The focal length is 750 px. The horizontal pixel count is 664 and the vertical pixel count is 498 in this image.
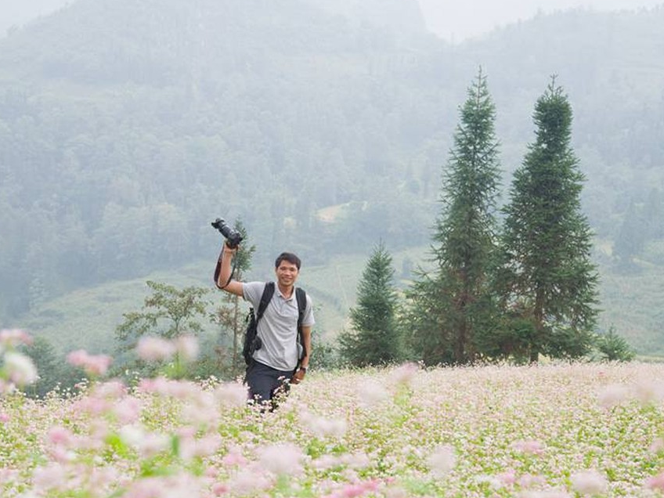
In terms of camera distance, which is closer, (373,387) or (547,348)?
(373,387)

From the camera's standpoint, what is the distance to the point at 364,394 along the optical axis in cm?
454

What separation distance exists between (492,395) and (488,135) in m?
25.3

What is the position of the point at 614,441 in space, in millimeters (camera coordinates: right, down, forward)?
(3273, 2230, 8663)

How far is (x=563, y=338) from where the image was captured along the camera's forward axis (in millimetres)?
28394

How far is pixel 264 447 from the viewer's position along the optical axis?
639cm

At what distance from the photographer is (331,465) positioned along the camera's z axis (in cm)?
493

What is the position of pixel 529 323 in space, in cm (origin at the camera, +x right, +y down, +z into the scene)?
(746, 283, 2827)

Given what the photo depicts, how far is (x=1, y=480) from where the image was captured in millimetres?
4501

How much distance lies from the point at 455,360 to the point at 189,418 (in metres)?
29.5

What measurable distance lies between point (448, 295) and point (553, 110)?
8976 mm

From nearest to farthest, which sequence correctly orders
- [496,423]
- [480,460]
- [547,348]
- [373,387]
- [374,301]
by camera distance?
[373,387], [480,460], [496,423], [547,348], [374,301]

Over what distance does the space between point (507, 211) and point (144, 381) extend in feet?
88.7

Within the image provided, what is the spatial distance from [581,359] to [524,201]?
9895 millimetres

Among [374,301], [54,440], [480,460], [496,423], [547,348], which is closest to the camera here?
[54,440]

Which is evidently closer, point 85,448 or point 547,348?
point 85,448

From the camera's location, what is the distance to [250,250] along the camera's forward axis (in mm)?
36344

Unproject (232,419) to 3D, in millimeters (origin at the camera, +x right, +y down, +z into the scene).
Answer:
(-1104, 1885, 8227)

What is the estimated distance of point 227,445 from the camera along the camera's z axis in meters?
7.03

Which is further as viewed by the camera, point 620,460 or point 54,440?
point 620,460

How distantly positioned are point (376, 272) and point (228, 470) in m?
31.6

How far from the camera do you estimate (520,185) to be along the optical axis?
30779 millimetres

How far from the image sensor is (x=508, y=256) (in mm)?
30390
